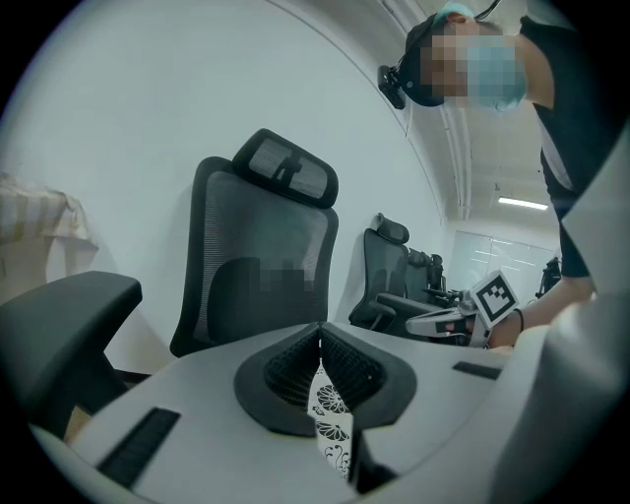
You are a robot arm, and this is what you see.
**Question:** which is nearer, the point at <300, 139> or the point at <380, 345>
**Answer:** the point at <380, 345>

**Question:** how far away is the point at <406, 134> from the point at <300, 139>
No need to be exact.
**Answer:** 1273 millimetres

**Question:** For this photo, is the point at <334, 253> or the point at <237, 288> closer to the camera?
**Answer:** the point at <237, 288>

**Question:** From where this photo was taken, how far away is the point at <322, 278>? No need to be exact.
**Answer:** 529 millimetres

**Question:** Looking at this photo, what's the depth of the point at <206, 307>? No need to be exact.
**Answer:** 287 millimetres

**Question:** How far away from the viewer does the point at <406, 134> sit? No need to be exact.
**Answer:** 1093 millimetres

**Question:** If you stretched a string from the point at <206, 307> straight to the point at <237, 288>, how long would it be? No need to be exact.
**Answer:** 89 millimetres

